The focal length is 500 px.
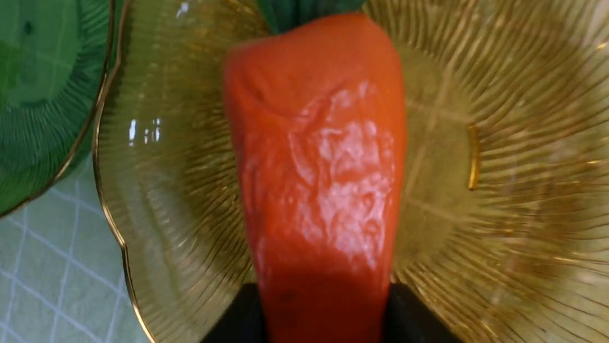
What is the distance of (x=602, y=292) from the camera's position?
165 mm

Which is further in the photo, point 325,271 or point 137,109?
point 137,109

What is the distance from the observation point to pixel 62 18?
30.6 centimetres

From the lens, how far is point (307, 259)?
98mm

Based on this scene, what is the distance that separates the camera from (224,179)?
25.1cm

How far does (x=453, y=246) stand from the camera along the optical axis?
0.20 metres

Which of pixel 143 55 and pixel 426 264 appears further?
pixel 143 55

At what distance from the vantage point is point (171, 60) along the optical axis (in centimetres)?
24.2

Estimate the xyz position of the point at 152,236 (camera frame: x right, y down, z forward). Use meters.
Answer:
(-0.075, 0.032, 0.246)

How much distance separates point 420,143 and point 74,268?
8.85 inches

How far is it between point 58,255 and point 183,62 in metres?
0.16

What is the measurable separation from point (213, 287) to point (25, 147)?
173 mm

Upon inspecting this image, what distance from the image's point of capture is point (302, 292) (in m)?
0.10

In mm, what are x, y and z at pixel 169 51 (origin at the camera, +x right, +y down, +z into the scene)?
(-63, -56, 239)

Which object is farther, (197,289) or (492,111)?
(197,289)

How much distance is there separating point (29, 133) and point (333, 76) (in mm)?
291

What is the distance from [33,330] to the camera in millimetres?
330

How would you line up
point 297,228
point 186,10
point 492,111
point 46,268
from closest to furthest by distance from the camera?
point 297,228, point 492,111, point 186,10, point 46,268

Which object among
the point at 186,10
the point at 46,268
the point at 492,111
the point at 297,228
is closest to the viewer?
the point at 297,228

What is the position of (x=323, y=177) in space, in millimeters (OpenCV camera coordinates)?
(4, 1, 96)

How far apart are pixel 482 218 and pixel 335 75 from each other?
0.12 m

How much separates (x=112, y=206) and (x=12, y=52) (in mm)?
161

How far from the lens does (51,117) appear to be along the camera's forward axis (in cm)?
31.2
